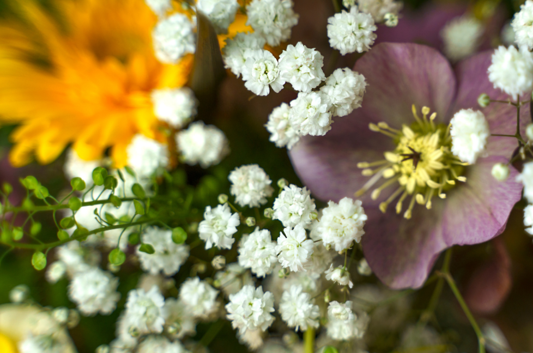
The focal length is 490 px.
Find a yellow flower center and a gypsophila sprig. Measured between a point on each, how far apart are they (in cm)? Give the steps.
Yellow flower center: at (414, 163), depth ≈ 11.7 cm
Gypsophila sprig: at (341, 223), depth ≈ 9.9 cm
Difference in the image plane ≈ 2.4 cm
Depth difference = 11.7 - 9.9 = 1.8 cm
Total distance = sqrt(difference in the image plane^2 + depth difference^2) = sqrt(2.4^2 + 1.8^2) = 3.0 cm
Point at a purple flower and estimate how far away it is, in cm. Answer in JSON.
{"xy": [393, 107], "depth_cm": 12.4}
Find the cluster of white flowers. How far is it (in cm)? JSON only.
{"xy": [469, 135], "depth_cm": 9.4}
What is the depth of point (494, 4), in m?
0.158
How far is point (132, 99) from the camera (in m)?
0.144
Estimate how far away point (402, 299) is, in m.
0.149
